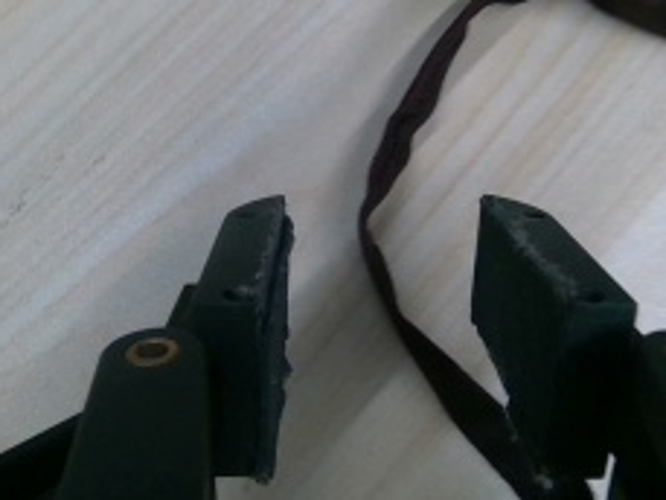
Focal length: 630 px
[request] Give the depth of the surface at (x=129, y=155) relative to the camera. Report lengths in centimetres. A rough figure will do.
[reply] 13 cm
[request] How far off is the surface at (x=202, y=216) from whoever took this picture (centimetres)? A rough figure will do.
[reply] 13 cm
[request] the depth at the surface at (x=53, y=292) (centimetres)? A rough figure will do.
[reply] 13 cm
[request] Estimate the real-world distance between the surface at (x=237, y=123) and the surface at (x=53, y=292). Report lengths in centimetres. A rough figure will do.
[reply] 5 cm
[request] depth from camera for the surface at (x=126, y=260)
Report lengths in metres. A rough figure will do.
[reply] 0.13 m
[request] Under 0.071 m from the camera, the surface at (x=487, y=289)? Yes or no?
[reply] No
